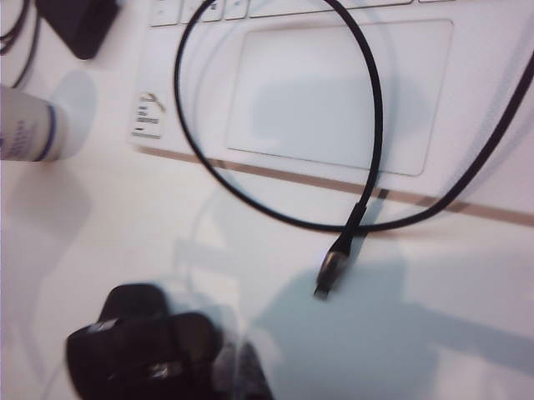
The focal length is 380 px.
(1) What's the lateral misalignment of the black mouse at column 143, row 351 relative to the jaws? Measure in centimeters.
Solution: 6.3 centimeters to the left
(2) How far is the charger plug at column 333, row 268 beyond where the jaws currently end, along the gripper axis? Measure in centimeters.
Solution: 7.4 centimeters
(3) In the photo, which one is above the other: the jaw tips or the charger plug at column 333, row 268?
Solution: the charger plug at column 333, row 268
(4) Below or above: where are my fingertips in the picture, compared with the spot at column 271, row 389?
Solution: above
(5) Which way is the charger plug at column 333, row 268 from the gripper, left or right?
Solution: right
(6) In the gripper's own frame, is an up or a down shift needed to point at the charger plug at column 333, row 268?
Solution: down
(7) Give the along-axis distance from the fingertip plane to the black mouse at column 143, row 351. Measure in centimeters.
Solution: 7.1 centimeters
